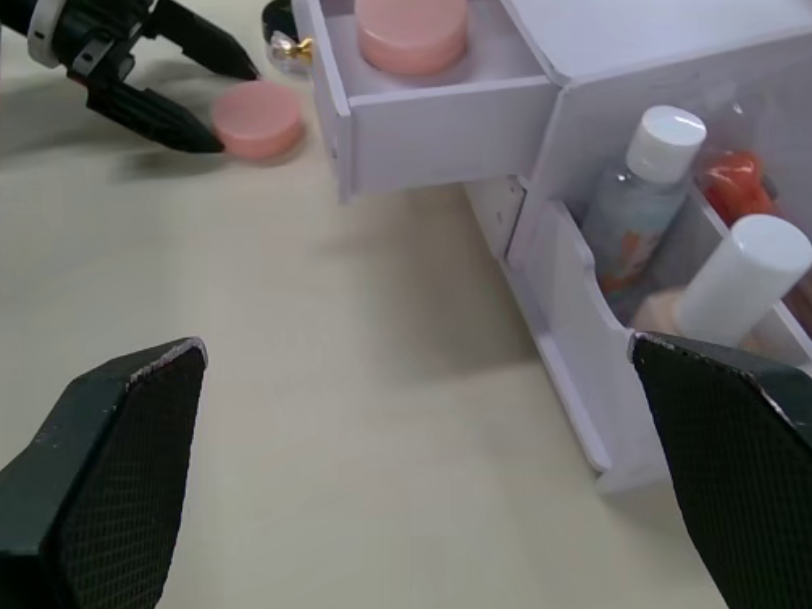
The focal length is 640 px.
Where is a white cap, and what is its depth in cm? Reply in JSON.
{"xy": [759, 262], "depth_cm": 19.1}
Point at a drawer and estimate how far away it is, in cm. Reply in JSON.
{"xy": [462, 125], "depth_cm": 24.4}
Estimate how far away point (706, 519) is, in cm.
8.3
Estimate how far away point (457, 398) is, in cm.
29.0
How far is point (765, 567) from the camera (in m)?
0.071
